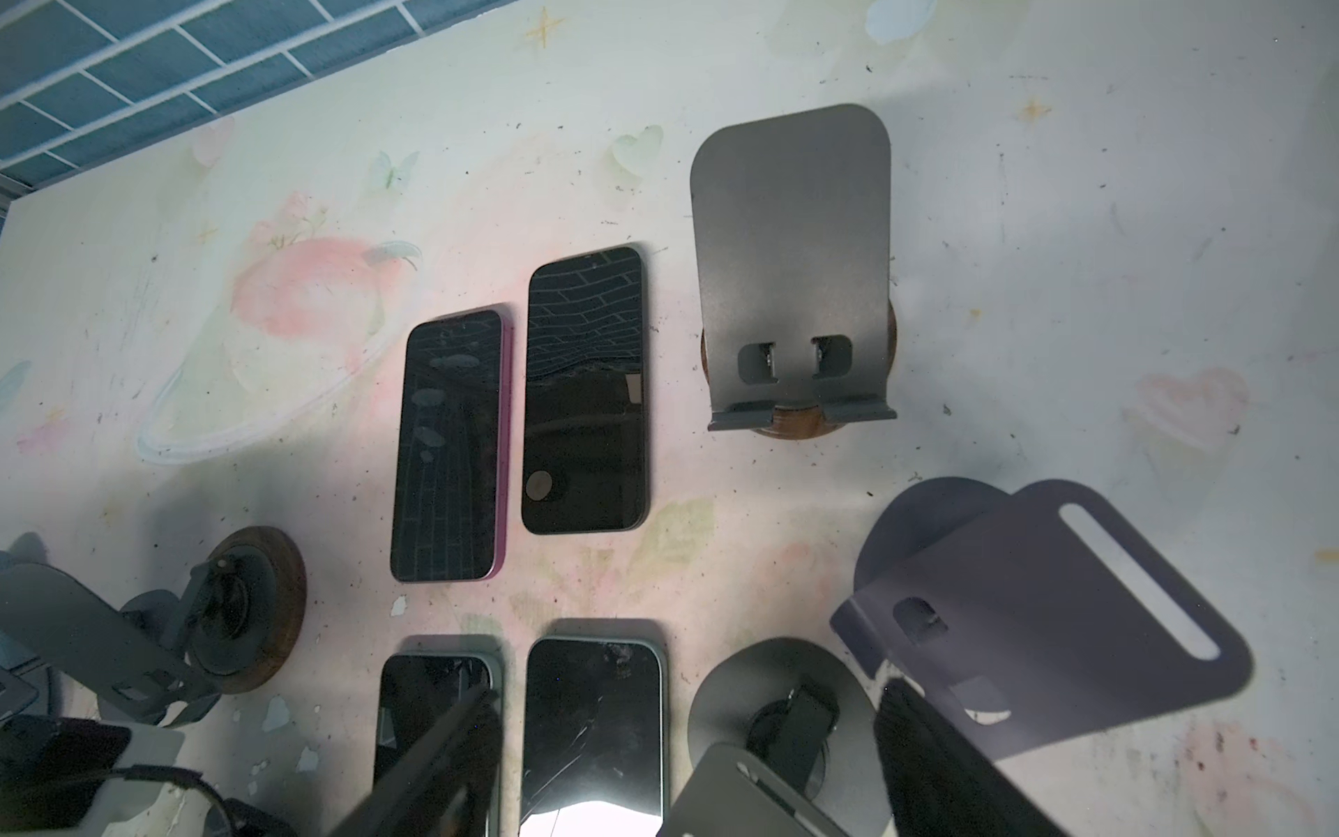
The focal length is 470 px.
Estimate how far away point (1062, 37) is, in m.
0.236
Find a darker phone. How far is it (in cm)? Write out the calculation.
Location: (448, 530)
Endpoints: (446, 580), (456, 315)
Size in the image = √((456 - 446)² + (580 - 315)²) = 265 px
Actual size ≈ 14.8 cm
Distance from the camera = focal length × actual size / size in the image = 470 × 14.8 / 265 = 26.2 cm
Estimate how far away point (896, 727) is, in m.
0.084
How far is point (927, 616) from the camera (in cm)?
15.3
